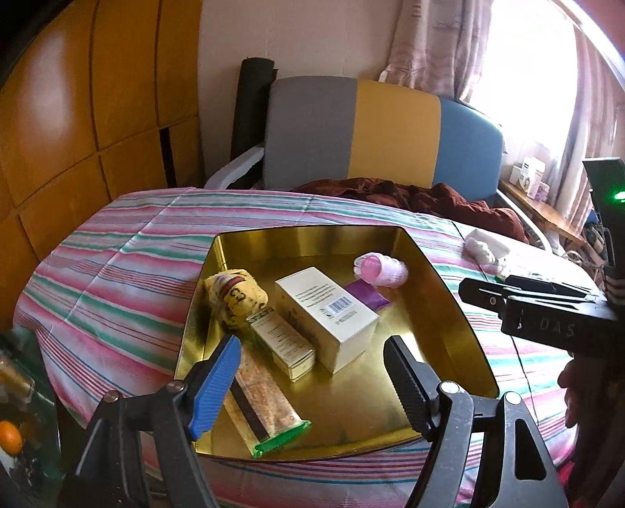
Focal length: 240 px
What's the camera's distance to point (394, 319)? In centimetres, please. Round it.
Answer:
About 28 centimetres.
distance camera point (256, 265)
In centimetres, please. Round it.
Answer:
The depth is 34 centimetres.
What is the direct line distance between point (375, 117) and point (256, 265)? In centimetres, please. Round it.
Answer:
About 86 centimetres apart.
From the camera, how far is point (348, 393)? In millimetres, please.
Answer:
Approximately 205 millimetres.
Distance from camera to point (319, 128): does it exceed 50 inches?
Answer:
no
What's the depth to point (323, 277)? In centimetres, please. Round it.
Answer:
That's 25 centimetres.
